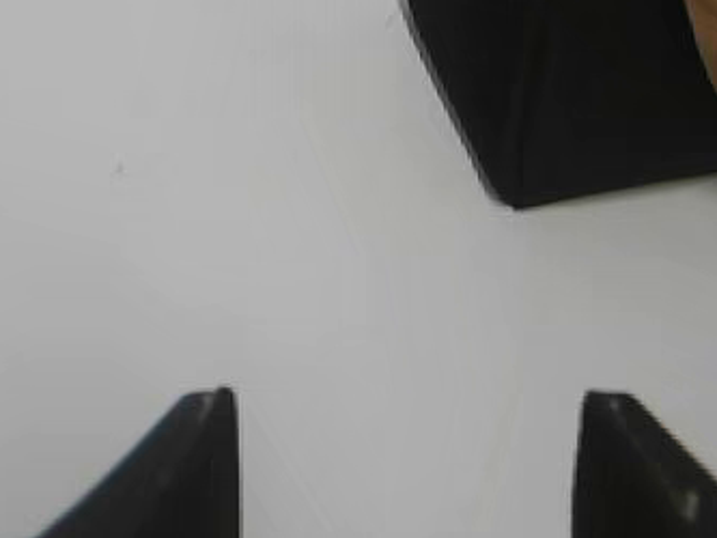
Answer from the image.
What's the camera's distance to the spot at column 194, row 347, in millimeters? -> 407 mm
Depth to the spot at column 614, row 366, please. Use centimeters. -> 41.5 cm
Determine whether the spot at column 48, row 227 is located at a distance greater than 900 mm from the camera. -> no
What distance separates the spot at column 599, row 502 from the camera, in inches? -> 4.2 in
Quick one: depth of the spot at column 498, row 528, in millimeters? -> 371 mm
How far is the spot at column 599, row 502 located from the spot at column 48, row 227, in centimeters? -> 36.7 cm
